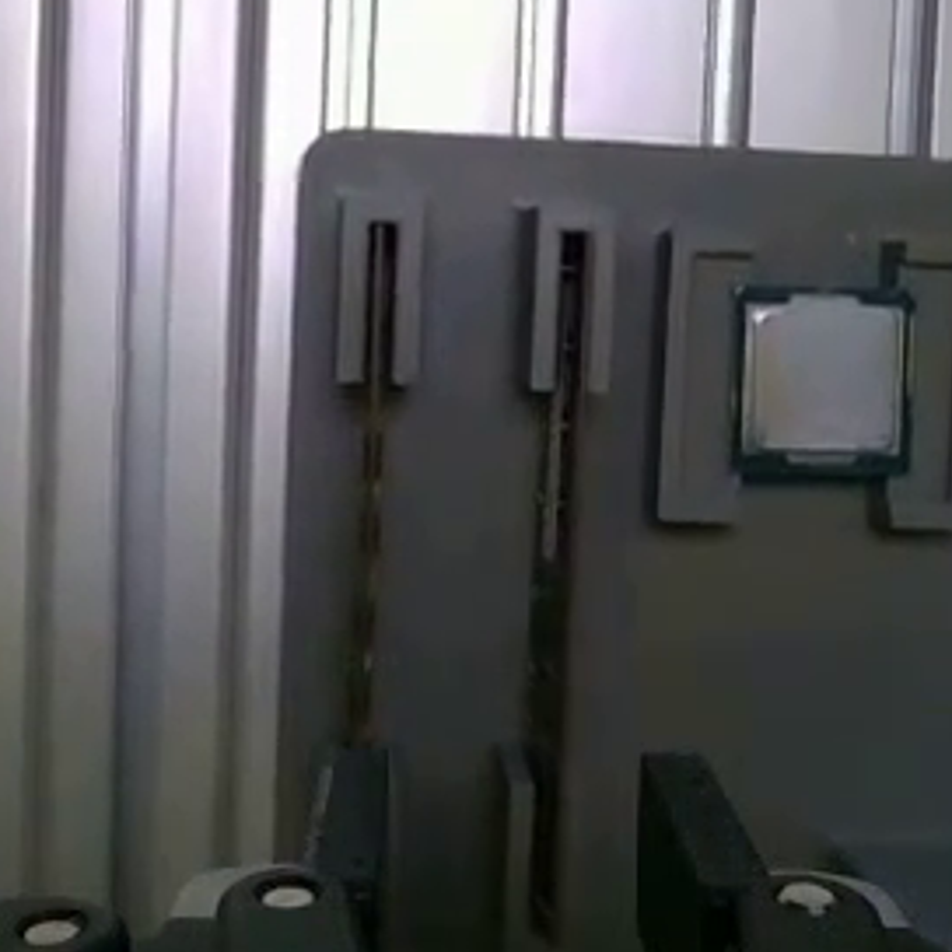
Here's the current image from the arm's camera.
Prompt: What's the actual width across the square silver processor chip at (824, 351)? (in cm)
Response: 3.3 cm.

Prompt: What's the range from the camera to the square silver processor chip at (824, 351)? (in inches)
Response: 10.6 in.

